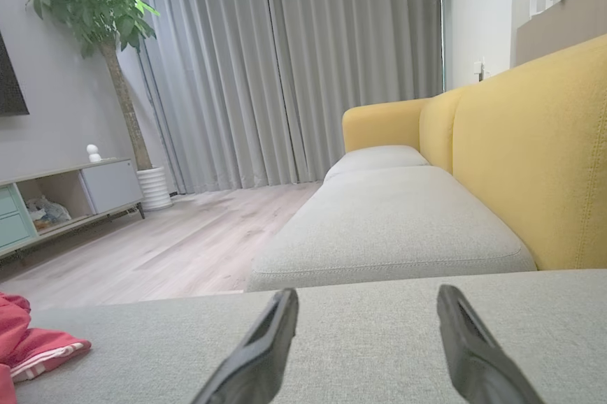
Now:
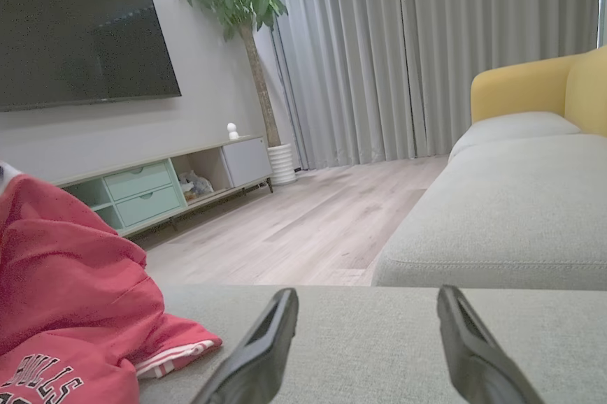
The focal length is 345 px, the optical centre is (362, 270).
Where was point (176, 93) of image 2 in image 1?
[22, 111]
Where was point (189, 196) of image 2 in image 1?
[40, 225]
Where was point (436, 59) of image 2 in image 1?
[310, 93]
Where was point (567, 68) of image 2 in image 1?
[419, 110]
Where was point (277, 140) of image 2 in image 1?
[147, 163]
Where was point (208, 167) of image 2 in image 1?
[63, 192]
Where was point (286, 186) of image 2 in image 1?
[160, 212]
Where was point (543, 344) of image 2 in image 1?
[345, 313]
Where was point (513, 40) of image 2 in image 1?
[376, 82]
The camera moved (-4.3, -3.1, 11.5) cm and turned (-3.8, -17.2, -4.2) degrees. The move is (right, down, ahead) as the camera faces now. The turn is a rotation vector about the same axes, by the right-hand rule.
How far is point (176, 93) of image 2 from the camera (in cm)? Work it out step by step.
Match in image 1: (22, 111)
Lens distortion: too large to triangulate
Depth by eye: about 242.8 cm
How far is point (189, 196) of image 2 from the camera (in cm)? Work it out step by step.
Match in image 1: (40, 225)
Lens distortion: too large to triangulate
Depth by eye: about 242.9 cm
